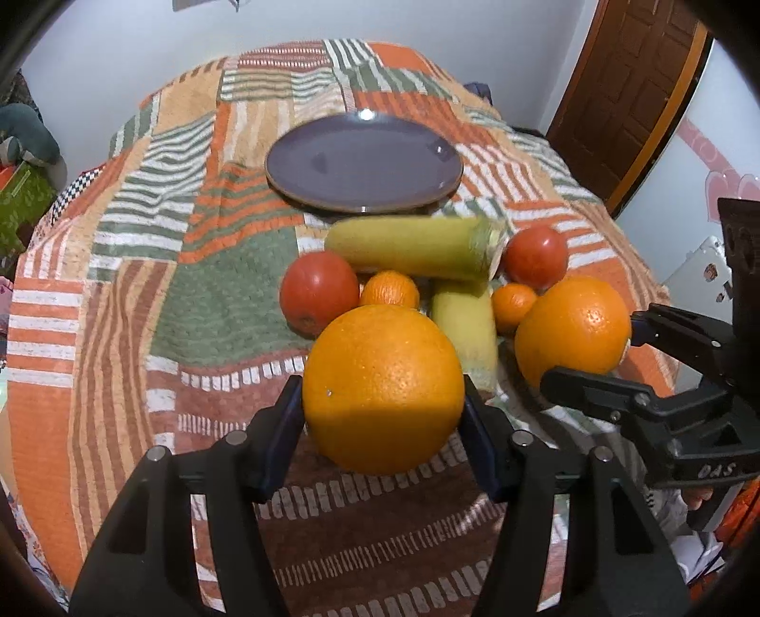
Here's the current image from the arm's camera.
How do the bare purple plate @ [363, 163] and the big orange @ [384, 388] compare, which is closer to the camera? big orange
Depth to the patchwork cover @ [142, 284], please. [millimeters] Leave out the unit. 162
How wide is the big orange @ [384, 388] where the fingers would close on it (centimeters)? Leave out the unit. 5.5
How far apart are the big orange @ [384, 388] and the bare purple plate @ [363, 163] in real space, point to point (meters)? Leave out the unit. 0.246
